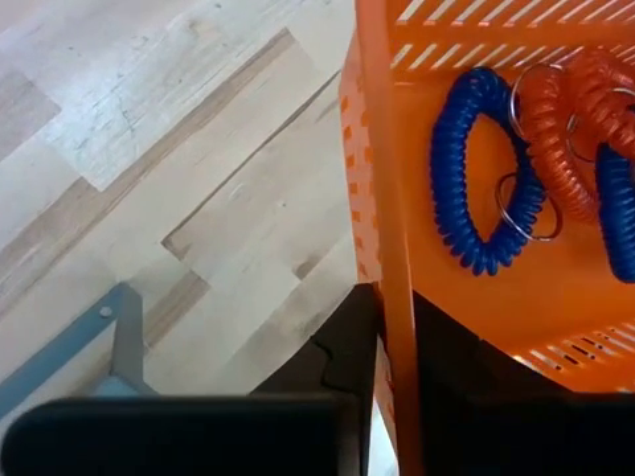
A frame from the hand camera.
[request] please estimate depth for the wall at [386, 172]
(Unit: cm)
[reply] approx. 7.0 centimeters
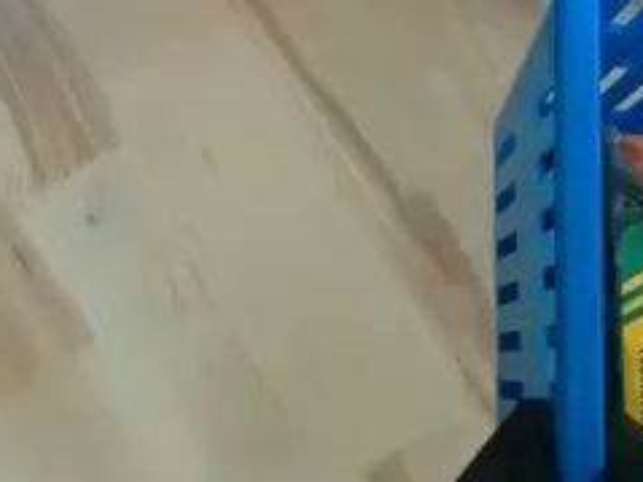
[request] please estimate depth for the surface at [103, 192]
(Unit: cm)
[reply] approx. 29.3 centimeters
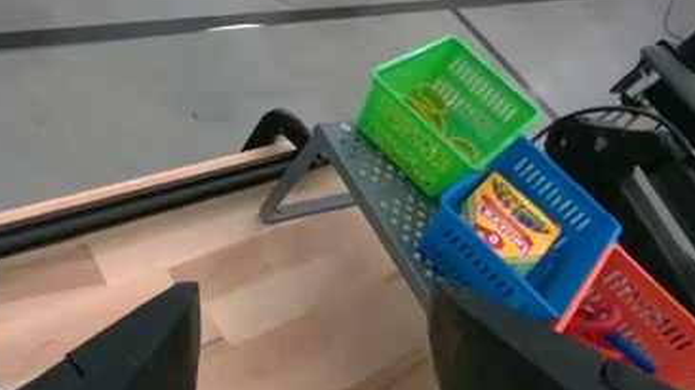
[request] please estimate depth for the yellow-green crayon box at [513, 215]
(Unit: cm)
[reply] approx. 50.5 centimeters
